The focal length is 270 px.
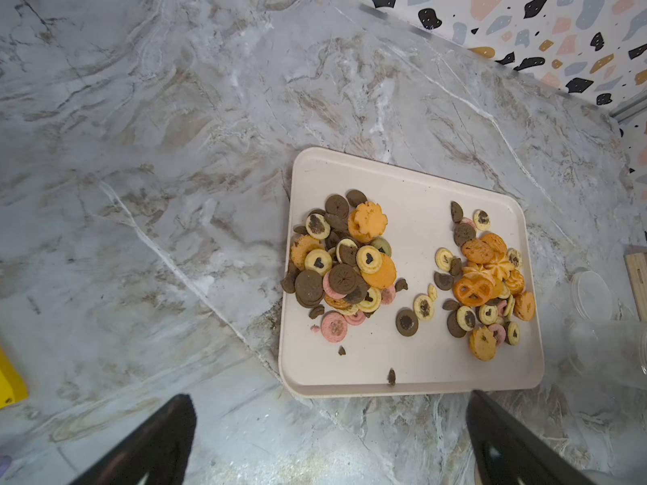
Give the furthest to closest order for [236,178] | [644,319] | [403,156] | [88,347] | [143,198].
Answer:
[644,319], [403,156], [236,178], [143,198], [88,347]

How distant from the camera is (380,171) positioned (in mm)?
375

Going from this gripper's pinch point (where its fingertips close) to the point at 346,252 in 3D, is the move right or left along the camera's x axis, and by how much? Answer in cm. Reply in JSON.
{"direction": "right", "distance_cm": 2.3}

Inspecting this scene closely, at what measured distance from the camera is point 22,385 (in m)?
0.218

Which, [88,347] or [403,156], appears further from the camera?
[403,156]

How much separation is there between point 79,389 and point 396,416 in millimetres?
309

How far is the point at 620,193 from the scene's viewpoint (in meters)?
0.565

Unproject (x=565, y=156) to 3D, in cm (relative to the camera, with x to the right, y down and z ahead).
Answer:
(48.2, -15.9, 53.1)

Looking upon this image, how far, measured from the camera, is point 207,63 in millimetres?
339

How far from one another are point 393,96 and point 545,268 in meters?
0.363

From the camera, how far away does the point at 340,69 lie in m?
0.403

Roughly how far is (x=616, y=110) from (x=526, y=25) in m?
0.384

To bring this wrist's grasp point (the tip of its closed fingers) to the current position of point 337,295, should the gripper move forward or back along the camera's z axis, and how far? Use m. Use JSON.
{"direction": "forward", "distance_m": 0.191}

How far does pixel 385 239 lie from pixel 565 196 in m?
0.410

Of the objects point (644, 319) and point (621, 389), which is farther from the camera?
point (644, 319)

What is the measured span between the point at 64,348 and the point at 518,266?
554mm

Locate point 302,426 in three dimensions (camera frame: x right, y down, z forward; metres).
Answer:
(-0.021, 0.177, 0.273)

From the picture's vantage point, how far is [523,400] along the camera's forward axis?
1.195 ft

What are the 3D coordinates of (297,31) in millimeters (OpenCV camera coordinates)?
(-36, -278, 395)

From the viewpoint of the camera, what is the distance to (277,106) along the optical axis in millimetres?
355

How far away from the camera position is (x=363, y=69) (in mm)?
417

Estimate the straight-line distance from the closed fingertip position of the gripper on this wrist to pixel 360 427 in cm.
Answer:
24.3

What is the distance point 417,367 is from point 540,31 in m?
0.608

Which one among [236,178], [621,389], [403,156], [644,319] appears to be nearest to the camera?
[236,178]

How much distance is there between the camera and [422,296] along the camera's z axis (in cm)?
34.5

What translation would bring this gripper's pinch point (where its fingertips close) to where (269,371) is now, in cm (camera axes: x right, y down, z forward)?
(-5.8, 7.1, 18.4)

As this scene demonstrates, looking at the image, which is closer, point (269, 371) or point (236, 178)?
point (269, 371)
